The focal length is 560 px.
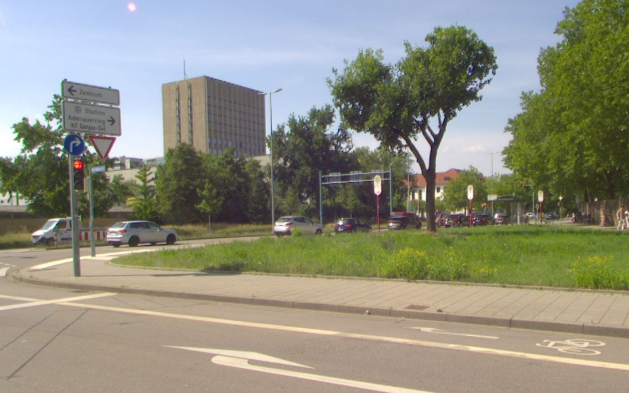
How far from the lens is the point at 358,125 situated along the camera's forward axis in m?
29.6

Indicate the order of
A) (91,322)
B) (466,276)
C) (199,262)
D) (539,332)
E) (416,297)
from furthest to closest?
(199,262)
(466,276)
(416,297)
(91,322)
(539,332)

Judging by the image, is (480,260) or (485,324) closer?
(485,324)

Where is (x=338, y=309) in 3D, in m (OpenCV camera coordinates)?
(0.42, 1.92, 9.88)

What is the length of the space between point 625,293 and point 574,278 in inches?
35.8

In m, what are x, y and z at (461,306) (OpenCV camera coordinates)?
(2.51, 1.80, 9.43)

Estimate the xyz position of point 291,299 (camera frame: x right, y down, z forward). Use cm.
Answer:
(-43, 189, 1065)

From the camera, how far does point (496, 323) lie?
830 centimetres

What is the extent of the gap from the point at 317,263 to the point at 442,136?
16.1m

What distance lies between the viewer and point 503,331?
7.92 metres

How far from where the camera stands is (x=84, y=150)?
16112 mm

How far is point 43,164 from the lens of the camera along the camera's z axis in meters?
56.2

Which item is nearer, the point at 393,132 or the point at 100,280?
the point at 100,280

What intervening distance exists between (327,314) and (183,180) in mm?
65113

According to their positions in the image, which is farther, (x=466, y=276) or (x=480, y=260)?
(x=480, y=260)

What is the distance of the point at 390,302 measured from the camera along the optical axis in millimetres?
9899

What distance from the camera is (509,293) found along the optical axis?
10592 millimetres

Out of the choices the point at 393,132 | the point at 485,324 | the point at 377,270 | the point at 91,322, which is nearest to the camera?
the point at 485,324

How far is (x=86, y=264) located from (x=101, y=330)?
1215cm

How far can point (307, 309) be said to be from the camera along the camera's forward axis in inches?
402

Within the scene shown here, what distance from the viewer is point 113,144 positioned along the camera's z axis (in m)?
16.6

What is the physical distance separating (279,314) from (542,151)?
39307 mm

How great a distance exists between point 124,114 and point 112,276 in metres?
4.65
